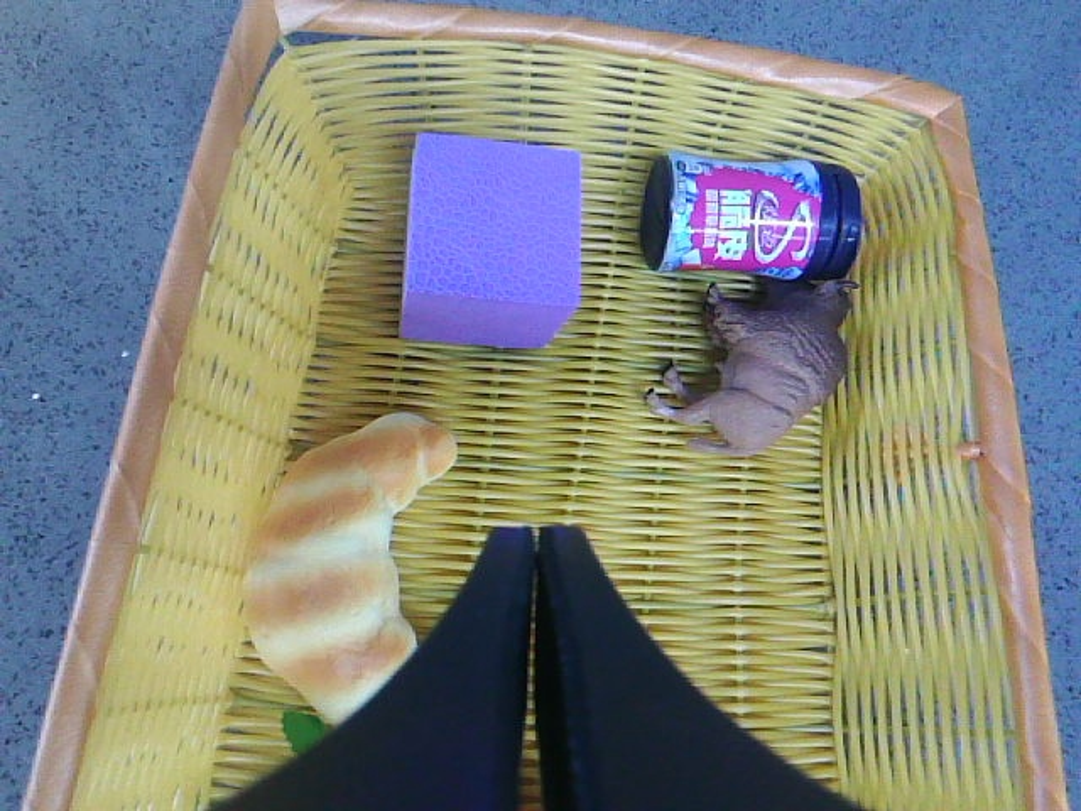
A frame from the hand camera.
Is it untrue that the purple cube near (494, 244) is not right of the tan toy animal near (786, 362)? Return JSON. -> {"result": "no"}
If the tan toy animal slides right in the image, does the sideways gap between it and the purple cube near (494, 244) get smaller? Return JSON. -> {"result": "no"}
